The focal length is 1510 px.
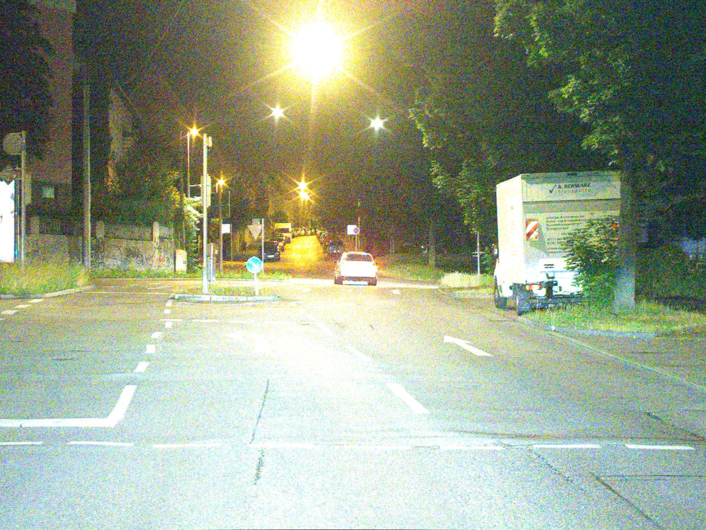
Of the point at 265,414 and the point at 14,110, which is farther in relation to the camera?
the point at 14,110

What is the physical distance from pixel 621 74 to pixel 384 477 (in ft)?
62.1

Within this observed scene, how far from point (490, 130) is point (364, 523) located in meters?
36.7

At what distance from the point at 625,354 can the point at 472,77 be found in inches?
1028

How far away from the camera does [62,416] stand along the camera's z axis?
1335 cm

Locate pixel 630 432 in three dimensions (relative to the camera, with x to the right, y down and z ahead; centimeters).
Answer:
(232, 139, 1271)

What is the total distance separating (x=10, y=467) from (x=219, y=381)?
6.68 metres

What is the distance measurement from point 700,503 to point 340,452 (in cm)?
306

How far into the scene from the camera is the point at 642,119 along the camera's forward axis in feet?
91.1

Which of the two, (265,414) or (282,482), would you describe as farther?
(265,414)

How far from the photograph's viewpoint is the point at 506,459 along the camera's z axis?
36.1 feet

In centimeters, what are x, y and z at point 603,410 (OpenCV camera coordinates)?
(240, 138, 1455)

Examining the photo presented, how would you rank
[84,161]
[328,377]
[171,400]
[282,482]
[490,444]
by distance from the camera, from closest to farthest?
1. [282,482]
2. [490,444]
3. [171,400]
4. [328,377]
5. [84,161]

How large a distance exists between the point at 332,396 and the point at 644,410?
10.4ft

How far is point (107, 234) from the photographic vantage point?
228ft

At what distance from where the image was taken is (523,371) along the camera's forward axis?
1882 cm

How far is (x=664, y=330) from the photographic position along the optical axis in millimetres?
24886

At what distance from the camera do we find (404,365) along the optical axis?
63.3ft

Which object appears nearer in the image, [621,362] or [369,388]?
[369,388]

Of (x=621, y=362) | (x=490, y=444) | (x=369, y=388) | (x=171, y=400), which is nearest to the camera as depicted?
(x=490, y=444)

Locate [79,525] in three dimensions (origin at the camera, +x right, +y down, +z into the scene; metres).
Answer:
(-1.49, 1.41, 8.18)

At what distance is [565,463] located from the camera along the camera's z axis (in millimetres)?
10771

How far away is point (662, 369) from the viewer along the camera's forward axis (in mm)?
19237
